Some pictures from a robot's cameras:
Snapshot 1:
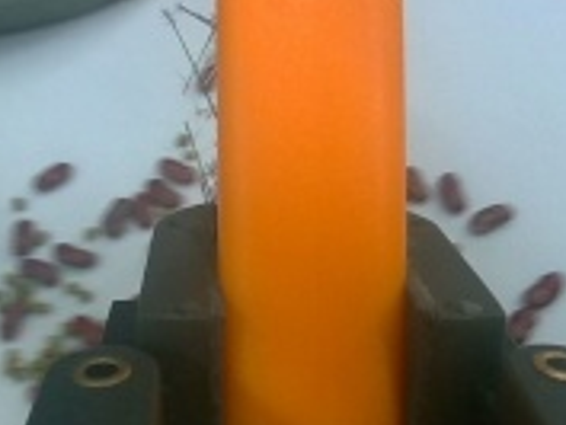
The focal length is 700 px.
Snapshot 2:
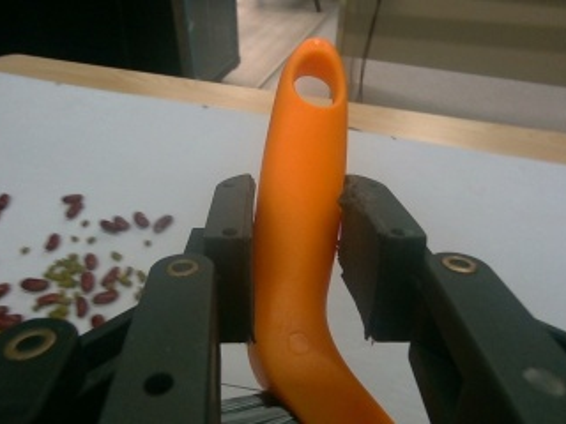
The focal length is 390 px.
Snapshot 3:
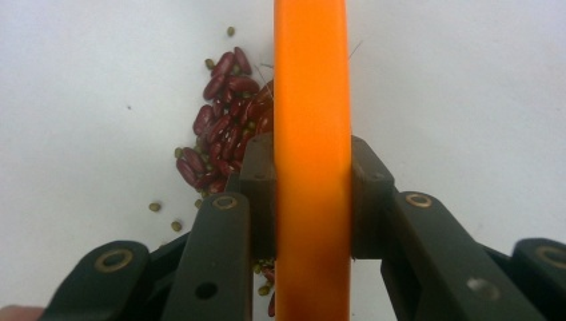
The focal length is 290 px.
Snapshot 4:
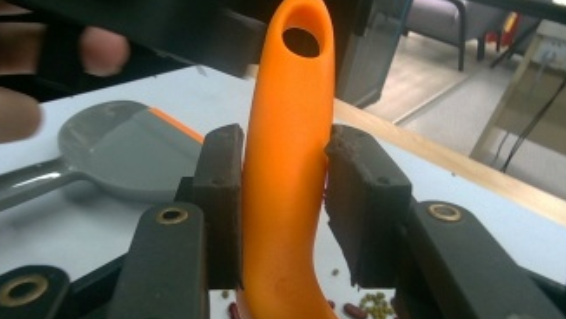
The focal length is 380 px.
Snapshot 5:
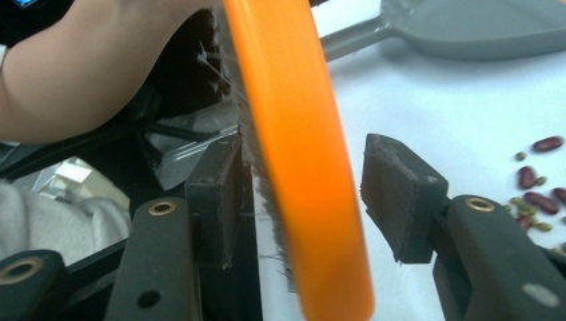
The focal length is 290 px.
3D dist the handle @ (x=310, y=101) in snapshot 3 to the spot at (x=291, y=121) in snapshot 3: 0.7 cm.
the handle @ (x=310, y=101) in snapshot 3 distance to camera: 7.9 cm.
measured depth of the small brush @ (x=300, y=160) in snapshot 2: 9.7 cm.
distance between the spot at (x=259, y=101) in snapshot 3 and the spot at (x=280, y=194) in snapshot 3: 8.3 cm.
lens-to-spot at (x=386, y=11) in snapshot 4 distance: 168.4 cm.
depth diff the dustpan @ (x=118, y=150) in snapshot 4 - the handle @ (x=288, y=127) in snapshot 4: 28.1 cm.
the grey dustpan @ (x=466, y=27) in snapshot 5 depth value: 27.3 cm.
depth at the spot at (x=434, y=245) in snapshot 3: 5.7 cm.
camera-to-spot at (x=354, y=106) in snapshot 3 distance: 15.6 cm.
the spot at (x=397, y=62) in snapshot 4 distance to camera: 314.5 cm.
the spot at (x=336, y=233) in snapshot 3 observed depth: 7.9 cm.
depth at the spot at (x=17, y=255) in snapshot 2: 25.6 cm.
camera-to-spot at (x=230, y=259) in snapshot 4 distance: 7.6 cm.
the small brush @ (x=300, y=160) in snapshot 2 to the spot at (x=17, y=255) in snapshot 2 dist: 24.9 cm.
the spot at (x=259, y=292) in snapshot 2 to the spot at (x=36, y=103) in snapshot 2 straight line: 45.6 cm.
